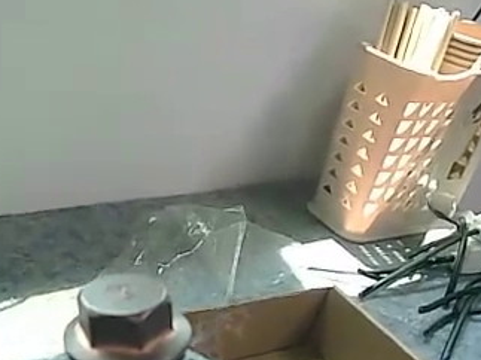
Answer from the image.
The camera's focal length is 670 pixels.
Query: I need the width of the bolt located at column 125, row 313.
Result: 15 mm
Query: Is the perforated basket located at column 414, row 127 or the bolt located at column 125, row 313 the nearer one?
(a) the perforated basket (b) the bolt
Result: b
